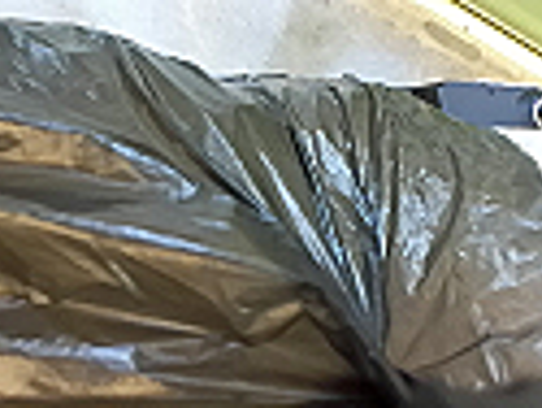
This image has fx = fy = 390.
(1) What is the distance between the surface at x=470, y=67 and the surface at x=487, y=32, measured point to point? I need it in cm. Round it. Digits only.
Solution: 12
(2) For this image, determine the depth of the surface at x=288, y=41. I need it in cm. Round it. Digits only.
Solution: 83
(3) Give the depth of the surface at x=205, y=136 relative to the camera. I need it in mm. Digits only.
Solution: 136
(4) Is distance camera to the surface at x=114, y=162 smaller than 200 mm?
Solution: Yes
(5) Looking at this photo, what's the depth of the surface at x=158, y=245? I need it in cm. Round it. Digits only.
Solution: 13
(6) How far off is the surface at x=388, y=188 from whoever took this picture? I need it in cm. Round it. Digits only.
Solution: 13
